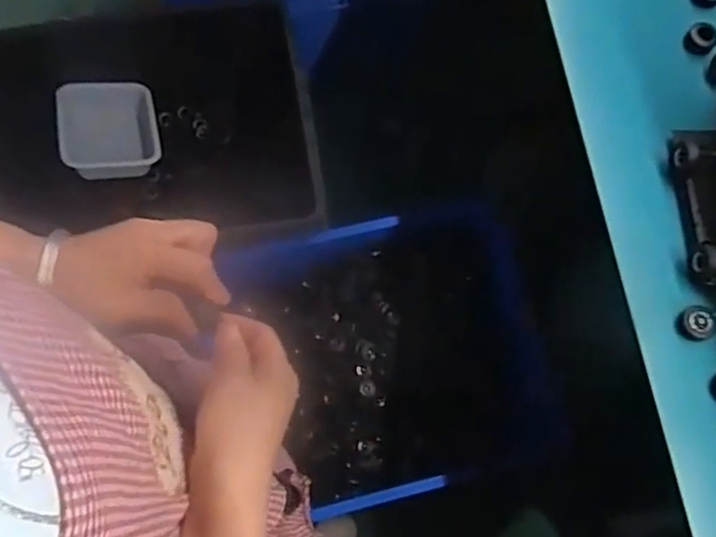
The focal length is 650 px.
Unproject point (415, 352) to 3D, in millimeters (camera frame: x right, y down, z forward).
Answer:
(112, 161, 1235)

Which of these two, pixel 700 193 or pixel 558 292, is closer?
pixel 700 193

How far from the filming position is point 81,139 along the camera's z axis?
143.4 cm

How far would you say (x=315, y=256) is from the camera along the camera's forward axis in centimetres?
123.1

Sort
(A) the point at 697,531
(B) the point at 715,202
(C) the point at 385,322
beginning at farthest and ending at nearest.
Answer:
(C) the point at 385,322 > (B) the point at 715,202 > (A) the point at 697,531

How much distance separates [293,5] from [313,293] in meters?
0.580

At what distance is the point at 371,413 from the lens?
1.234m

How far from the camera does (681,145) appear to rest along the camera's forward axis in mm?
738

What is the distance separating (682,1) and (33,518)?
35.80 inches

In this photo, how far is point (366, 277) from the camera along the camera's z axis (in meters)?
1.223

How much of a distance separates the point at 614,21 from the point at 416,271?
60.9cm

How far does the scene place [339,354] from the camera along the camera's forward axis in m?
1.224

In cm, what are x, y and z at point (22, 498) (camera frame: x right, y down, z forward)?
(-10.0, 6.9, 19.5)

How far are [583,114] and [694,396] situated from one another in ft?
1.186

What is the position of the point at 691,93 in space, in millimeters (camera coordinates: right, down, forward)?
(408, -213, 789)

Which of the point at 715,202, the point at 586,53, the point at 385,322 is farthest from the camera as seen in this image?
the point at 385,322

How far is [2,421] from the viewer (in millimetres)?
209

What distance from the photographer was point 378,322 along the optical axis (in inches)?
47.89

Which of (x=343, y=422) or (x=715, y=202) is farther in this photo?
(x=343, y=422)

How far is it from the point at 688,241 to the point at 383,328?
60.7 centimetres

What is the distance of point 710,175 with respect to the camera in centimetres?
72.5

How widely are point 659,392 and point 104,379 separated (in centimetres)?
60.0

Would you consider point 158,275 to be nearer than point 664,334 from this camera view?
Yes
